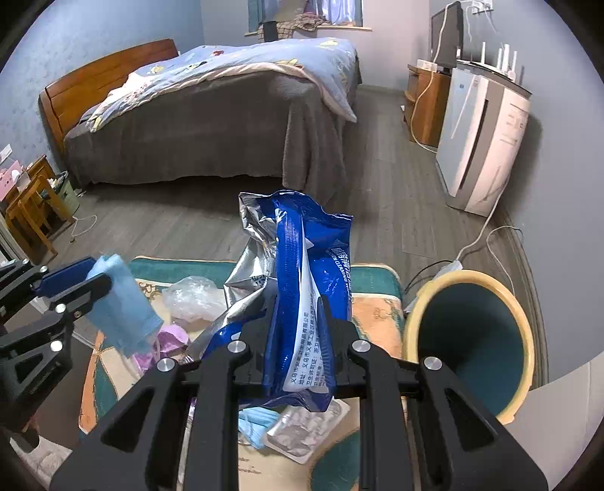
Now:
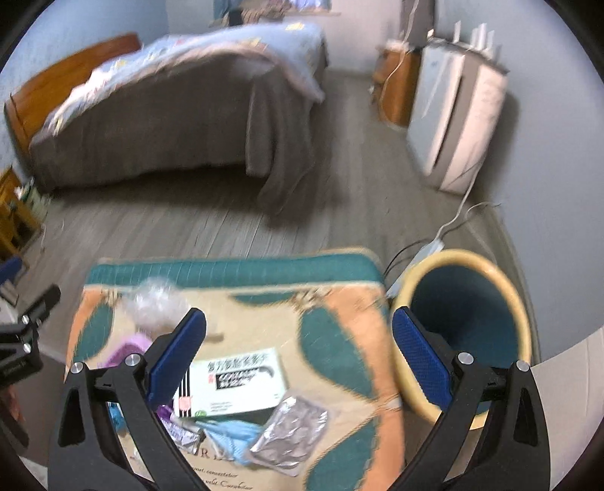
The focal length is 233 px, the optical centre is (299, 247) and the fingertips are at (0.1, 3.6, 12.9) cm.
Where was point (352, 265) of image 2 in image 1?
[374, 279]
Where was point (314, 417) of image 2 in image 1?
[328, 409]
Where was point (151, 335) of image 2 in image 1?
[186, 327]
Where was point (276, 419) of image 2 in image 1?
[294, 408]
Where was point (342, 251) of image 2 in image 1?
[367, 266]
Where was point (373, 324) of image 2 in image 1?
[389, 332]
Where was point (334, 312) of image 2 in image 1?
[355, 319]
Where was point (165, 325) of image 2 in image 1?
[201, 319]
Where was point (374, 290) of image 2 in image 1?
[392, 302]
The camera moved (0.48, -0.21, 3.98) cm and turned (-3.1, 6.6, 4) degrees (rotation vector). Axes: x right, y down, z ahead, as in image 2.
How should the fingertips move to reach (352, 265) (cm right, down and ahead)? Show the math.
In image 1: (374, 279)
Lens distortion: small
Corrected for the turn = (374, 279) rotated by (3.1, -6.6, -4) degrees = (347, 261)
Parallax in x = 347 − 352 = -5 px, too small to triangulate
Depth ≈ 31.9 cm
Right of the camera = (x − centre x) × depth / focal length = (352 − 299) × 31.9 / 233 = 7.3 cm
Down from the camera = (y − centre y) × depth / focal length = (265 − 247) × 31.9 / 233 = 2.5 cm
From the fingertips = (right, down, depth) − fingertips = (7.3, 2.5, 31.9) − (0.1, 3.6, 12.9) = (7.2, -1.1, 19.0) cm
Would the fingertips close on that exact spot? no
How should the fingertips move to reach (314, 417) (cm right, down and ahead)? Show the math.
In image 1: (328, 409)
Lens distortion: too large to triangulate
Depth ≈ 18.9 cm
Right of the camera ≈ 1.5 cm
Down from the camera ≈ 17.3 cm
From the fingertips = (right, down, depth) − fingertips = (1.5, 17.3, 18.9) − (0.1, 3.6, 12.9) = (1.4, 13.7, 6.0) cm
Would the fingertips close on that exact spot? no
